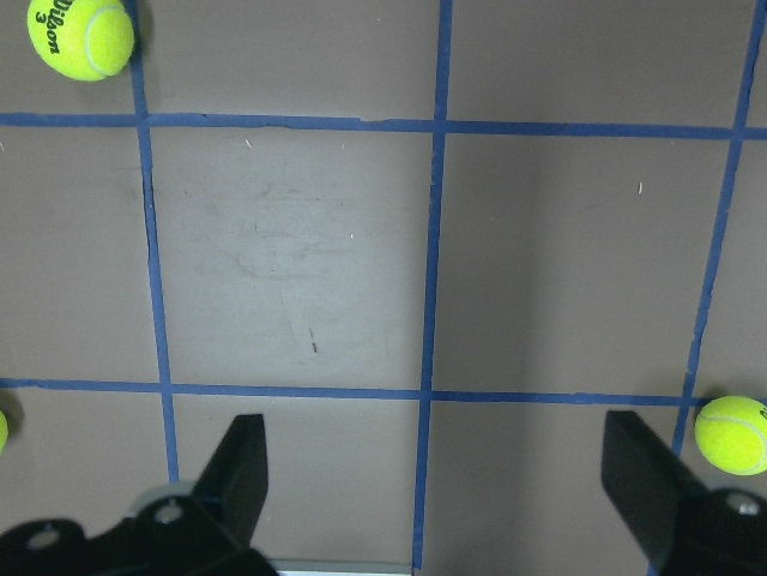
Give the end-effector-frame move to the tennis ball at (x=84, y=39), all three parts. left: 8.8 in / up: 6.1 in / forward: 9.7 in
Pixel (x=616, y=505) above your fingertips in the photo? no
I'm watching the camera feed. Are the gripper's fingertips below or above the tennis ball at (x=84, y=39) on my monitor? below
